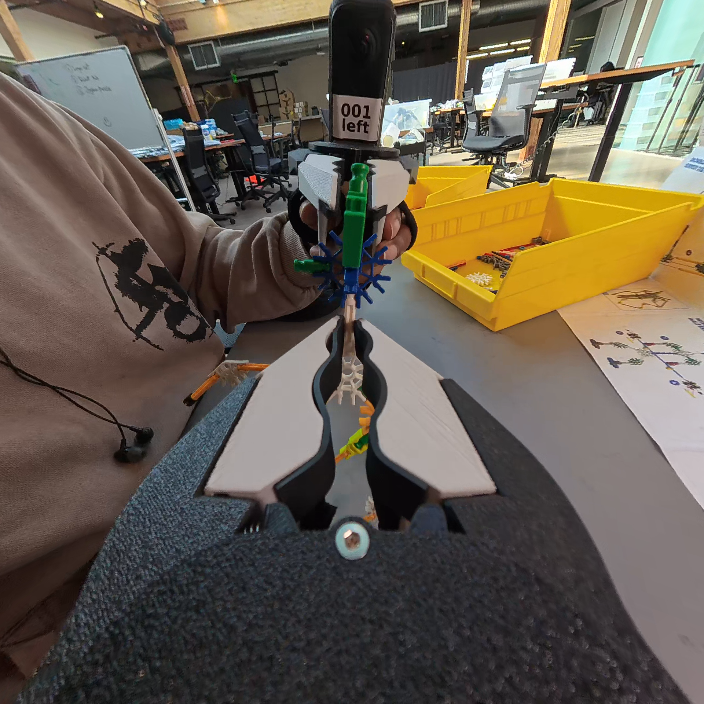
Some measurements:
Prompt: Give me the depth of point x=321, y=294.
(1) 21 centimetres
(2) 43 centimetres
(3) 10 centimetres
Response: (2)

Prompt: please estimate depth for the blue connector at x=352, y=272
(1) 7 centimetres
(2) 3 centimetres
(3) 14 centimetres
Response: (3)

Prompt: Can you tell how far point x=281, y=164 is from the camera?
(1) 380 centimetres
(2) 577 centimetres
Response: (1)

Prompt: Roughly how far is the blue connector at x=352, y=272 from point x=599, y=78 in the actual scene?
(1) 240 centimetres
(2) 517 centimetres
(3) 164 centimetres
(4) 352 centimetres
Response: (4)

